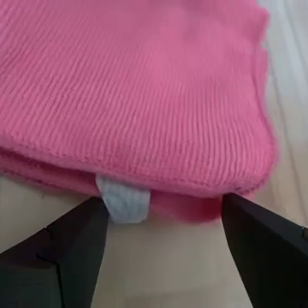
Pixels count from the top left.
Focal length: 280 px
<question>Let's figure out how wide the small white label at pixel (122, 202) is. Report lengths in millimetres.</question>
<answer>19</answer>
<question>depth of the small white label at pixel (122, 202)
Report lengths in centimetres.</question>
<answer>10.3</answer>
